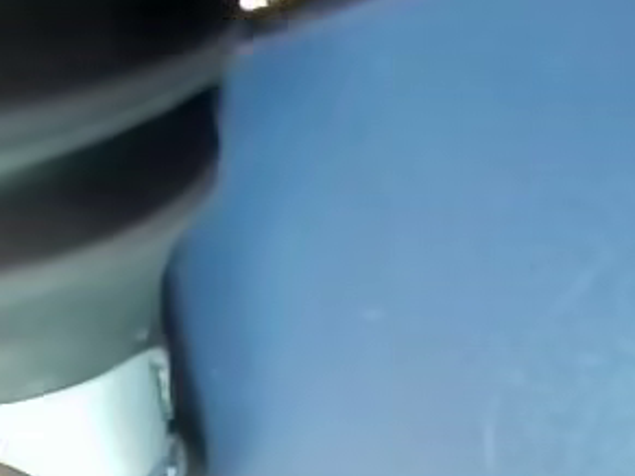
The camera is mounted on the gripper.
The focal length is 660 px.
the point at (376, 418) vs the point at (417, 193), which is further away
the point at (376, 418)
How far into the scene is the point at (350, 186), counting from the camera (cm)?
7.2cm
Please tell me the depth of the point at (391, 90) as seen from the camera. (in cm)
6.5cm
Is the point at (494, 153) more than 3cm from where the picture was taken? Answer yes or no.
yes
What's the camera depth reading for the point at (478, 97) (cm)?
6.0cm
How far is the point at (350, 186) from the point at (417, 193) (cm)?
0.8cm
